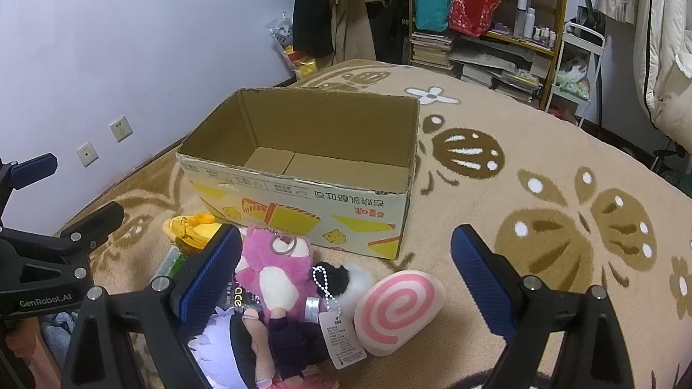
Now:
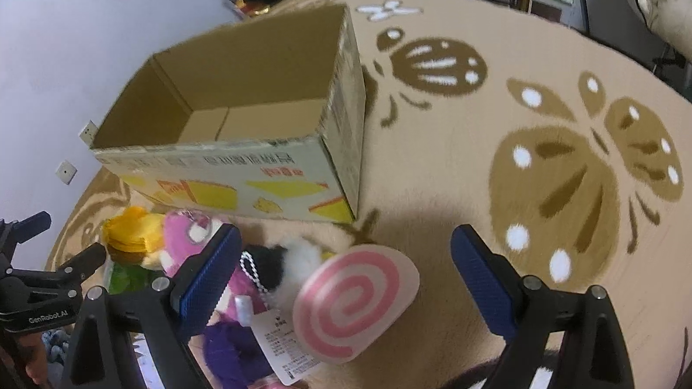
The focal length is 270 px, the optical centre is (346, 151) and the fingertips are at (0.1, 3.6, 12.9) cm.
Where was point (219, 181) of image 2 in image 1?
[310, 210]
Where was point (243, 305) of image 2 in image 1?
[312, 304]
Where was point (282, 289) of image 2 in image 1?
[345, 296]
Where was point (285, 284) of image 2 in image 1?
[348, 293]
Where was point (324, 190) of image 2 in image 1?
[390, 230]
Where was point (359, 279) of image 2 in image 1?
[408, 290]
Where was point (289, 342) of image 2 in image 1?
[341, 338]
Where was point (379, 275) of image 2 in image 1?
[421, 290]
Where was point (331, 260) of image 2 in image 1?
[388, 277]
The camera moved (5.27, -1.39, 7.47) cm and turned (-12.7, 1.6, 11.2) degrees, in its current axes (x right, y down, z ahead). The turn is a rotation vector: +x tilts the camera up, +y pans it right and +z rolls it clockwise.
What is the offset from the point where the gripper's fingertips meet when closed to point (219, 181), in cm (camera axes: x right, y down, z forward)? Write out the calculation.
Same point in image 1: (310, 210)
Lens distortion: too large to triangulate
Estimated depth ≈ 16.4 cm
Right of the camera ≈ -8.4 cm
Down from the camera ≈ 2.0 cm
Offset = (right, down, depth) - fingertips = (-8.4, 2.0, 16.4) - (0.1, 3.6, 12.9) = (-8.5, -1.6, 3.5) cm
Would closing now pinch that exact spot? no
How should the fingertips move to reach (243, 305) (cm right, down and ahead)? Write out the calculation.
Same point in image 1: (312, 304)
Lens distortion: too large to triangulate
Estimated depth ≈ 14.3 cm
Right of the camera ≈ -6.6 cm
Down from the camera ≈ 9.8 cm
Offset = (right, down, depth) - fingertips = (-6.6, 9.8, 14.3) - (0.1, 3.6, 12.9) = (-6.7, 6.2, 1.4) cm
Would closing now pinch that exact spot? no
